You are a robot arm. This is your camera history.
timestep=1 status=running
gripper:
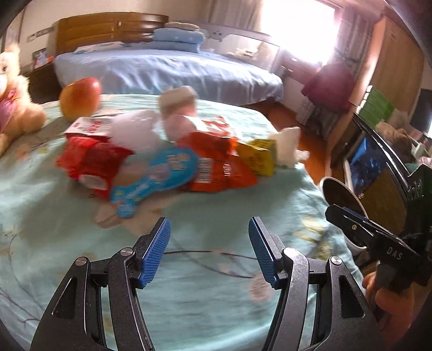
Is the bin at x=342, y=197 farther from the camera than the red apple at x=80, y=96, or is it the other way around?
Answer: the bin
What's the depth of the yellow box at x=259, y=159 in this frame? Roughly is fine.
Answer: 198 mm
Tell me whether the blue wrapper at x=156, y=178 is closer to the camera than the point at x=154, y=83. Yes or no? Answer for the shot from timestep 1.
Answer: yes
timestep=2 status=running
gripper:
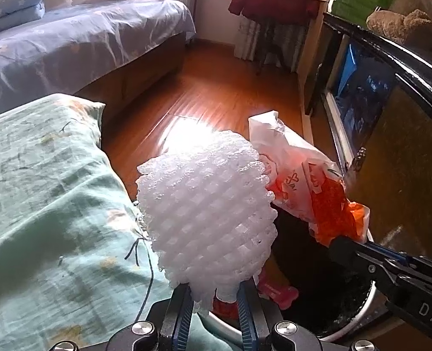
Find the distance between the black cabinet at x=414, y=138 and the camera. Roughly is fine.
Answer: 313 mm
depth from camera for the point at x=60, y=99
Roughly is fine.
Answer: 309 mm
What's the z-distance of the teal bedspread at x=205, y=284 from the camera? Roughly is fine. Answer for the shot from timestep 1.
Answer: 122 mm
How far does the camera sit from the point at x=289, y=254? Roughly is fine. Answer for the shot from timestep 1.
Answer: 71 mm
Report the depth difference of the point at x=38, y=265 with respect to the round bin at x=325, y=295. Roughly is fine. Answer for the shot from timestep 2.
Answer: -98 mm
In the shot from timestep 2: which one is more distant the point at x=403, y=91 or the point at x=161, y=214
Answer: the point at x=403, y=91
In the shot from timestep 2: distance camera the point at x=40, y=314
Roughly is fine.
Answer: 115 mm
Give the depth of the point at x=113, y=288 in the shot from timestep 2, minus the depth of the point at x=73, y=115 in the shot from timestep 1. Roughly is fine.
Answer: -80 mm
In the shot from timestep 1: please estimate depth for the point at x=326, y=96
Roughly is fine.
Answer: 1493 mm
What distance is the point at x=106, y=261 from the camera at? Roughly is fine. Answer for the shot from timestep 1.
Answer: 69 mm
